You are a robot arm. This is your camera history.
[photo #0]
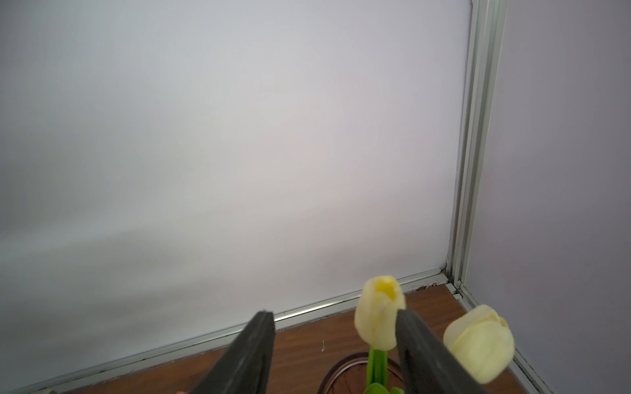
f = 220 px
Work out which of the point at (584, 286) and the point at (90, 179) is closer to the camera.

the point at (584, 286)

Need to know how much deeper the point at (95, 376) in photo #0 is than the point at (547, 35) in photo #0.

22.5 cm

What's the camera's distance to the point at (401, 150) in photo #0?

40.4 cm

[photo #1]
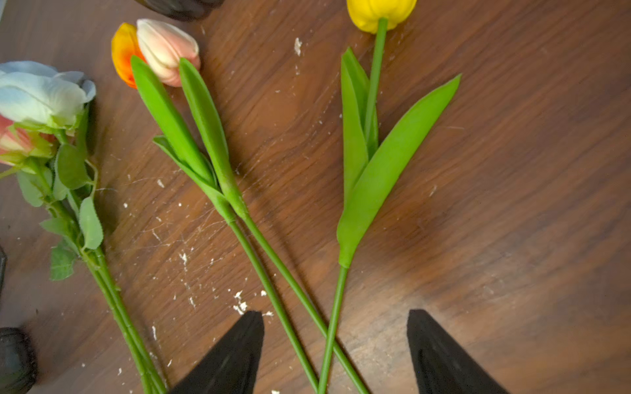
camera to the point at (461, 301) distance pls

12.6 cm

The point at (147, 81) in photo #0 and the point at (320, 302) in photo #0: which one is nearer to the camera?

the point at (147, 81) in photo #0

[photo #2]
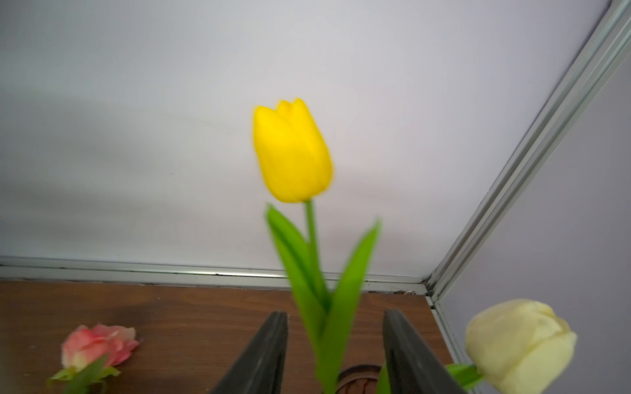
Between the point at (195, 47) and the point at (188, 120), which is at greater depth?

the point at (188, 120)

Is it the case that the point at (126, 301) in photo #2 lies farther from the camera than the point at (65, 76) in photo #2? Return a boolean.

true

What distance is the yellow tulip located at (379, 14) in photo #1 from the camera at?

11.5 cm

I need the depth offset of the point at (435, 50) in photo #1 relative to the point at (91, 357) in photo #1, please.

-14.4 cm

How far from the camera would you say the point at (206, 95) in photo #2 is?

28.4 cm

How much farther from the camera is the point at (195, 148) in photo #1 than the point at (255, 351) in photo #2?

10.5 cm

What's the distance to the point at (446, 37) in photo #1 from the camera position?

12.4 cm

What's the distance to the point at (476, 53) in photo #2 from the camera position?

28.4 cm

